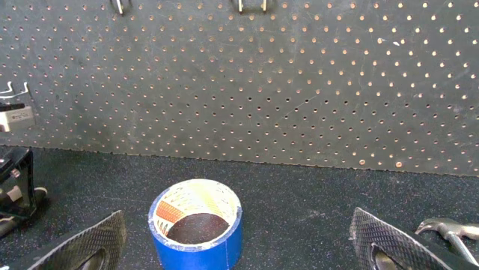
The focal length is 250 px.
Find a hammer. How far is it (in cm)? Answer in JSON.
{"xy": [451, 229], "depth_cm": 25.7}
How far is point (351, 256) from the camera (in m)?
0.245
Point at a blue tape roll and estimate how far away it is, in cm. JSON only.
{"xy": [215, 254], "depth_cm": 21.6}
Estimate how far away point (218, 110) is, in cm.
35.1
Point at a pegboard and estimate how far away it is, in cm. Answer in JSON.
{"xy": [326, 83], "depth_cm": 31.4}
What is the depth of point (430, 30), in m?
0.274
